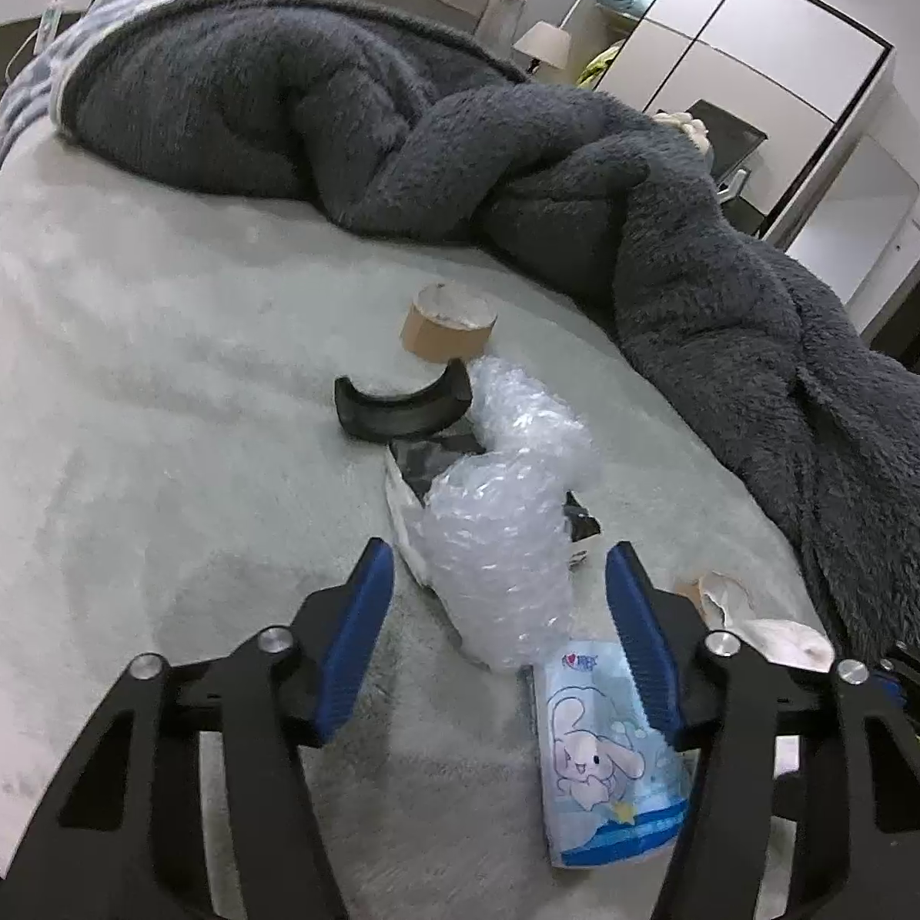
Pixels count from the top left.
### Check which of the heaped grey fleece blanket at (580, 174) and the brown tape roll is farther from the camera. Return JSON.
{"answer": "heaped grey fleece blanket"}

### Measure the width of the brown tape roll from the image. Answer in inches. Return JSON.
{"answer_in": 1.7}

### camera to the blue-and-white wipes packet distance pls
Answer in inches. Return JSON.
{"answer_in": 4.4}

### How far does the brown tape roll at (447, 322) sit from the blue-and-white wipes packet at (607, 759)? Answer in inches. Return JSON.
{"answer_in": 7.7}

